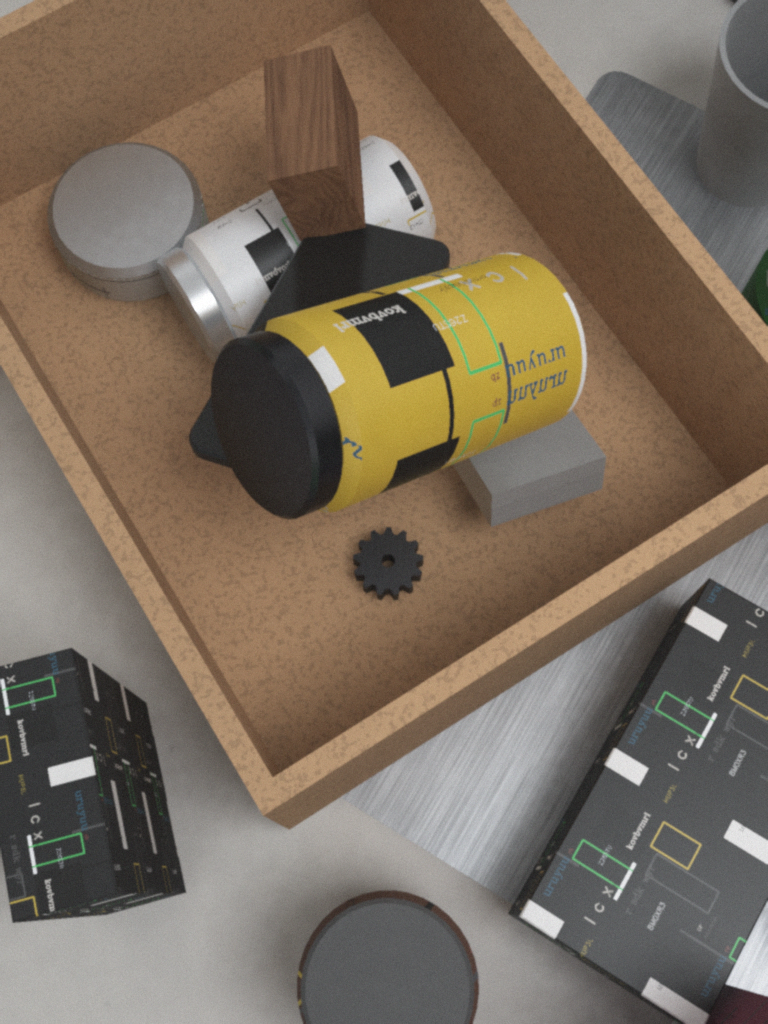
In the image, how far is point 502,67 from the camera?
0.615 metres

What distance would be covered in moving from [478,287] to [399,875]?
287 mm

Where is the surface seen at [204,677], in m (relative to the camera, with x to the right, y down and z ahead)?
(-0.074, 0.068, 0.499)

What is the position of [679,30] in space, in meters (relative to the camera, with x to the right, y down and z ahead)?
(0.180, -0.293, 0.735)

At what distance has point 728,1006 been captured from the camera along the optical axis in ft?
1.701

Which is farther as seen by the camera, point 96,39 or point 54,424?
point 96,39

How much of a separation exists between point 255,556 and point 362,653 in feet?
0.251

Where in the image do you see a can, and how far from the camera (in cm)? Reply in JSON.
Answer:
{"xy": [123, 218], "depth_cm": 65.7}

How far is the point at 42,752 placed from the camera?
46.2cm

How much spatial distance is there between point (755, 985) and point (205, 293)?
429 mm

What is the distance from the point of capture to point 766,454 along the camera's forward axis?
1.922 feet

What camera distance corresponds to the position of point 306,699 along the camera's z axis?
61.3 cm

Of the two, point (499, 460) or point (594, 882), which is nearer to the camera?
point (594, 882)

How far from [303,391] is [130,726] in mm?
199

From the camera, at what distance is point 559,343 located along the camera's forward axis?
1.678 feet

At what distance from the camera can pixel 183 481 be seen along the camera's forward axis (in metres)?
0.648

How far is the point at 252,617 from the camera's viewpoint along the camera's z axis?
626 mm

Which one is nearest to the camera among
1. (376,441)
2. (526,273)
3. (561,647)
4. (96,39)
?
(376,441)
